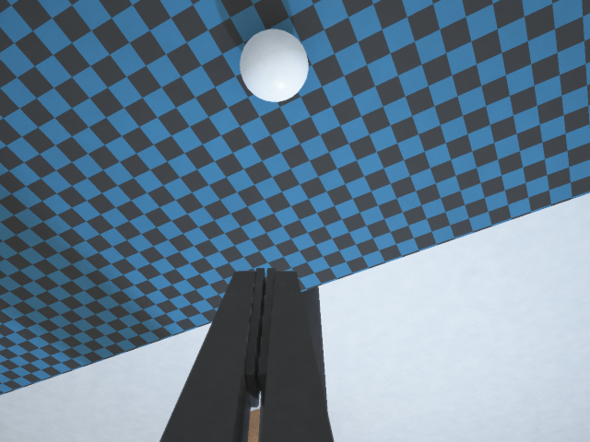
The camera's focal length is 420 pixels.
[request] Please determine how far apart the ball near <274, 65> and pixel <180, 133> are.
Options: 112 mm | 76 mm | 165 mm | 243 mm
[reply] 76 mm
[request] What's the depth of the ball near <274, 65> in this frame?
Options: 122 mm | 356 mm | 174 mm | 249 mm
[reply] 174 mm
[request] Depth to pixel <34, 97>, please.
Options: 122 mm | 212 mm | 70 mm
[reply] 212 mm
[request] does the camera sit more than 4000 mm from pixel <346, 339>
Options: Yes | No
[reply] No
